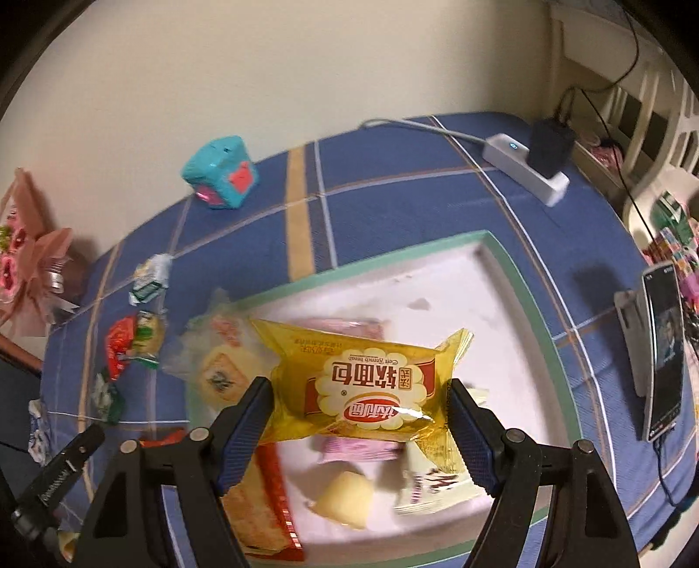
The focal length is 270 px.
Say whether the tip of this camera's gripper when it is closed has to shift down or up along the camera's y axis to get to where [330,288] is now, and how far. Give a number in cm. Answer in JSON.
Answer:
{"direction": "up", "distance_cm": 5.3}

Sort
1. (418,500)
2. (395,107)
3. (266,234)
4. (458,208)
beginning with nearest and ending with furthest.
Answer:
1. (418,500)
2. (458,208)
3. (266,234)
4. (395,107)

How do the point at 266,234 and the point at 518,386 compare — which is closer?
the point at 518,386

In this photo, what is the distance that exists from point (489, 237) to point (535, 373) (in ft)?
0.393

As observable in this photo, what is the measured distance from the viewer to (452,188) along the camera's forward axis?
0.271 meters

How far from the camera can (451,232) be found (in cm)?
24.4

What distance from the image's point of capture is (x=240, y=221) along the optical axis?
312 millimetres

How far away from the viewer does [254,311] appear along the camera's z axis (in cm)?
23.3

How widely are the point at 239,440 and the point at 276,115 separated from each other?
42.4 centimetres

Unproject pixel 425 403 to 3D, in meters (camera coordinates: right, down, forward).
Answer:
(0.028, 0.037, 0.098)

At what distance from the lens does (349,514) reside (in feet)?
0.435

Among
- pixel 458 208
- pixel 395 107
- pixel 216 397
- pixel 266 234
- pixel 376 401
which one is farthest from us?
pixel 395 107

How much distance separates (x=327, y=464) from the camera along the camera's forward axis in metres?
0.177

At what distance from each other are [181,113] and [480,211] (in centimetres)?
44.1

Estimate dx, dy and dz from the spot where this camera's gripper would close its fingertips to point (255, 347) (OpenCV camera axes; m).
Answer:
(-0.075, -0.007, 0.061)

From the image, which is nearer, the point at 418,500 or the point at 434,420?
the point at 434,420

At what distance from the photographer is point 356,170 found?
309 mm

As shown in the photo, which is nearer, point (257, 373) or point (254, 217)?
point (257, 373)

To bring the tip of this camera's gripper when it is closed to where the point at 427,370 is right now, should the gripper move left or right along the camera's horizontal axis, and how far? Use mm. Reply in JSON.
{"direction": "right", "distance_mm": 29}

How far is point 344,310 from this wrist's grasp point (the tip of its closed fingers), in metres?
0.107

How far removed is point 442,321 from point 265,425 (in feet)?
0.524

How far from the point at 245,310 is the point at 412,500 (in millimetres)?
204

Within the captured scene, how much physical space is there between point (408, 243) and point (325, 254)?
81mm

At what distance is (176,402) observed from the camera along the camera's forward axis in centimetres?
22.4

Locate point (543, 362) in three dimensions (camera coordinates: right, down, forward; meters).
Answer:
(0.146, 0.042, 0.167)

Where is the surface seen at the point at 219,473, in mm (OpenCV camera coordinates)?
(-38, 46, 58)

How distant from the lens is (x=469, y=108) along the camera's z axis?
13.59 inches
